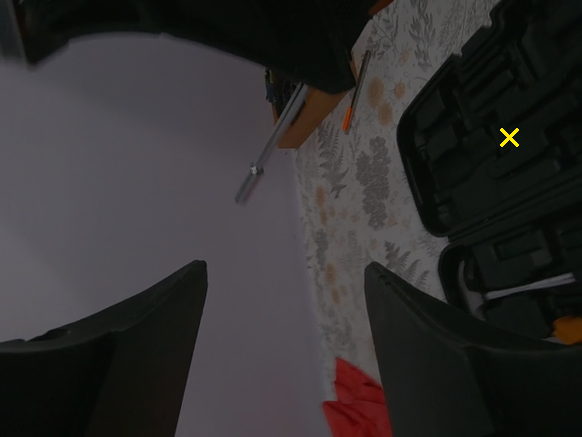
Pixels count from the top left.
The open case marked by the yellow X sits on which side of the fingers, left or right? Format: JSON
{"value": "right"}

